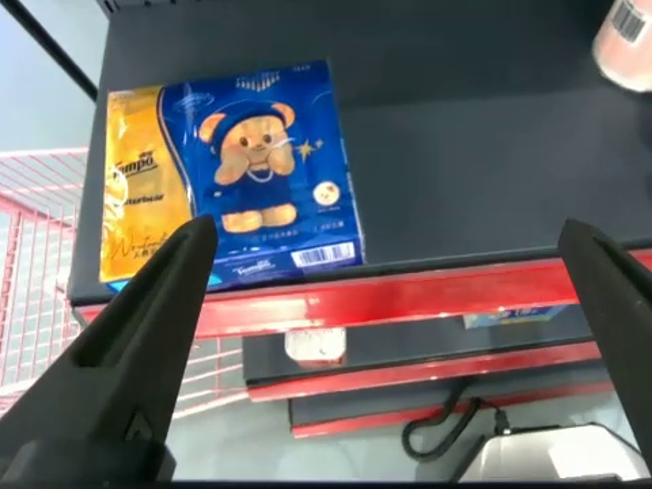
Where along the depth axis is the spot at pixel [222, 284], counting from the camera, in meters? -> 0.292
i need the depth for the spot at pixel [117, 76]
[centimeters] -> 38.8
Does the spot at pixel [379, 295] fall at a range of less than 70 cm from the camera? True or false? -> true
